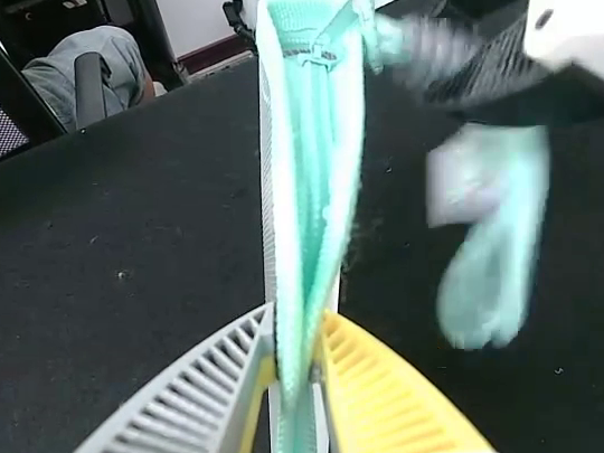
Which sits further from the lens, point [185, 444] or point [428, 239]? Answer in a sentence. In terms of distance to the camera, between point [428, 239] and point [185, 444] the larger belongs to point [428, 239].
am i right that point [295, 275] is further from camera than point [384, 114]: No
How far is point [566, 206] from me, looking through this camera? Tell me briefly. The depth of point [566, 206] is 33.9 centimeters.
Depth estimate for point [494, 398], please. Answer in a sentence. Relative to the camera, point [494, 398] sits at a depth of 27.0 centimeters.
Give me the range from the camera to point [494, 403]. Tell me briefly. The distance from the camera to point [494, 403] is 26.9 centimeters.
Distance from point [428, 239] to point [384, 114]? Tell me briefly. The straight-line distance between point [384, 114] and point [428, 239] is 12.5 centimeters.
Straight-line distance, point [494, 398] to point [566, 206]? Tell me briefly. The Euclidean distance from point [494, 398] to point [566, 206] measures 14.6 centimeters.
